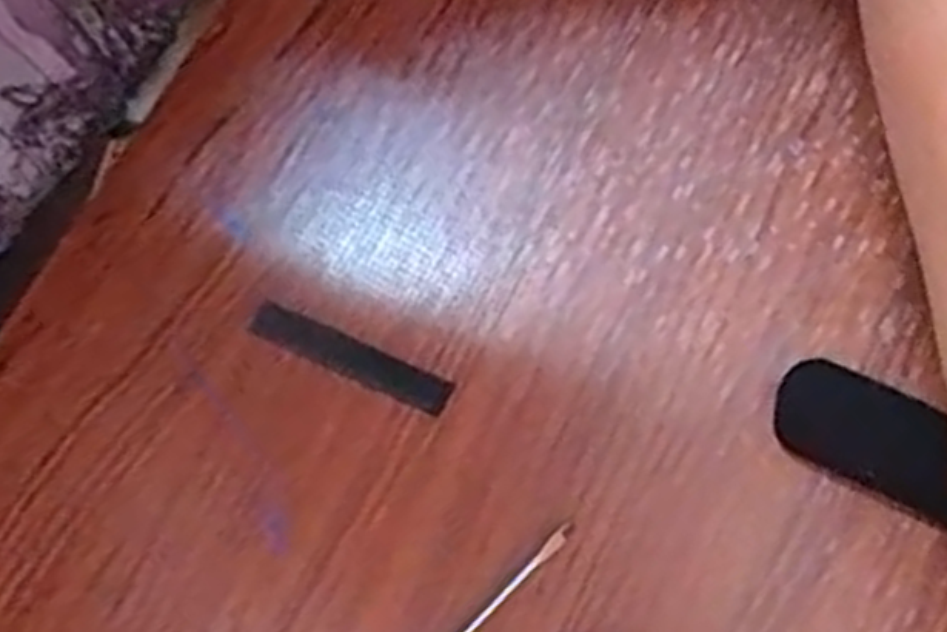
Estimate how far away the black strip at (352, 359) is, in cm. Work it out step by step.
Edges: (255, 313), (447, 402)
Real size ≈ 5.5 cm
Size in the image = sqrt((447 - 255)^2 + (402 - 313)^2) = 212 px
Focal length ≈ 1130 px
Depth = focal length * real size / size in the image = 1130 * 5.5 / 212 = 29.3 cm
